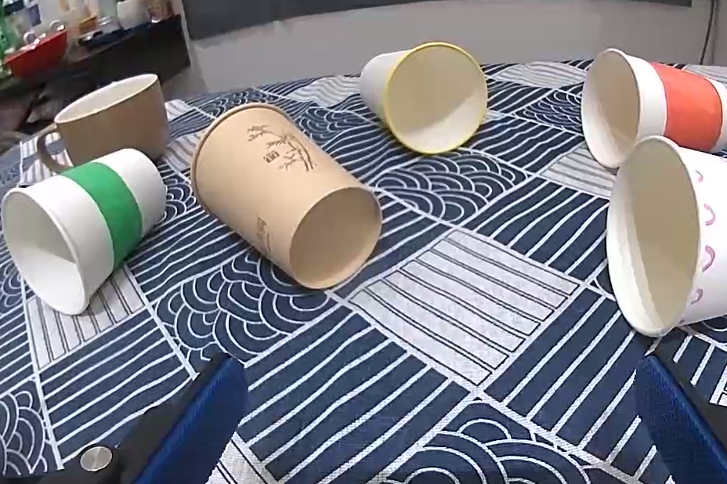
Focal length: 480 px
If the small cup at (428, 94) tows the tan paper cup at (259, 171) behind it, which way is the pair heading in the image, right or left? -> Right
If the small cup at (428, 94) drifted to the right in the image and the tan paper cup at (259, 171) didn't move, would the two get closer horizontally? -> No
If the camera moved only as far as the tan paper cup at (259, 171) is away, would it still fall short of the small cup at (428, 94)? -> Yes
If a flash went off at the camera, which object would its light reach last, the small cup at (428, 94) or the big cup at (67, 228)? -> The small cup
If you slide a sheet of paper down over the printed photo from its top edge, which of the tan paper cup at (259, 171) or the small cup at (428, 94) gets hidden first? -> The small cup
